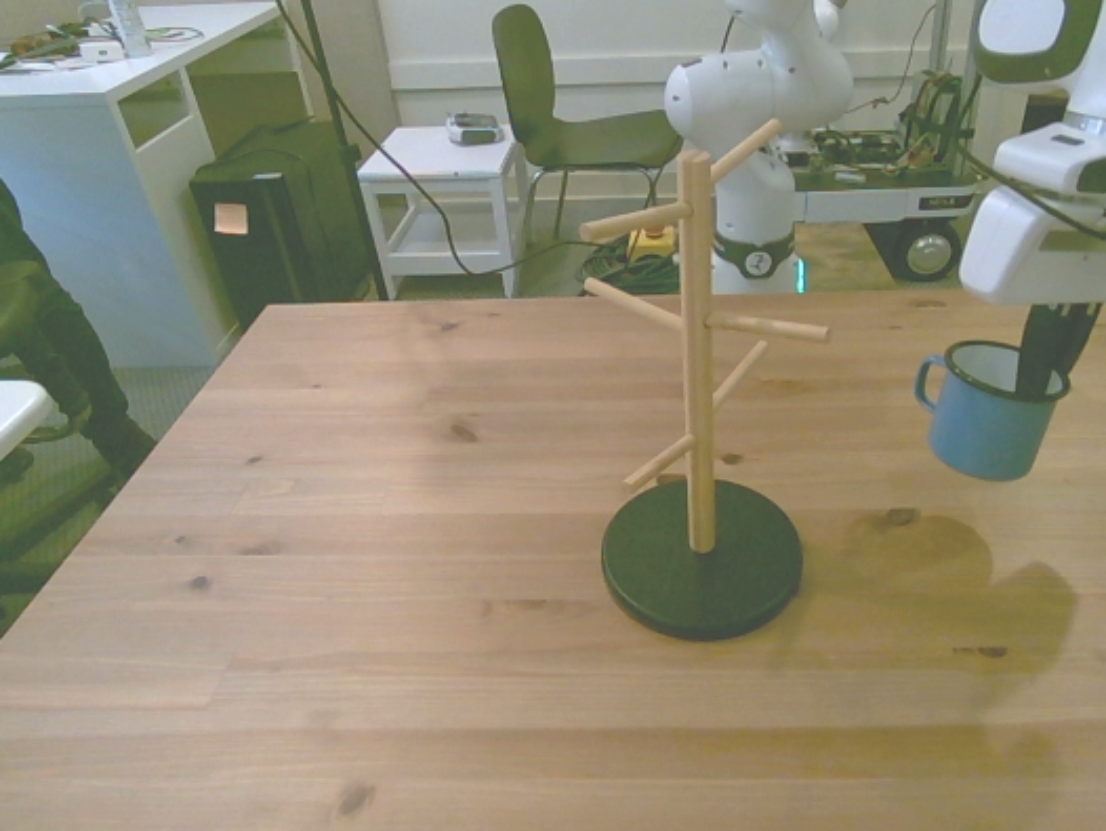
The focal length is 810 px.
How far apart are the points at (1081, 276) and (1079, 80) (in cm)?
13.1
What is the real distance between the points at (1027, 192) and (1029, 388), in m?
0.17
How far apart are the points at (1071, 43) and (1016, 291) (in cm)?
16.4
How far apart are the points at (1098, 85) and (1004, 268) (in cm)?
13.2
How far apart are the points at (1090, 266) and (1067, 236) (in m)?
0.04
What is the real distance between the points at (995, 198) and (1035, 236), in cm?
3.7
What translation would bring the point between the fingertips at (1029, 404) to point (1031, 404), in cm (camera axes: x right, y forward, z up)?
-0.4, -1.3, 0.1
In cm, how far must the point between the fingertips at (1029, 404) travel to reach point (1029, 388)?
2.1
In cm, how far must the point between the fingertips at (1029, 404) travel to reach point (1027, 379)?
2.6
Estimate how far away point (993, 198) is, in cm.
54.7
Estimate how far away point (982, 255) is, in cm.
54.8
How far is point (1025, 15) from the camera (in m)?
0.55
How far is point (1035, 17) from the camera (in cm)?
54.6
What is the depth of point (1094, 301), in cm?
59.6
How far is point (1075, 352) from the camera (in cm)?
61.3
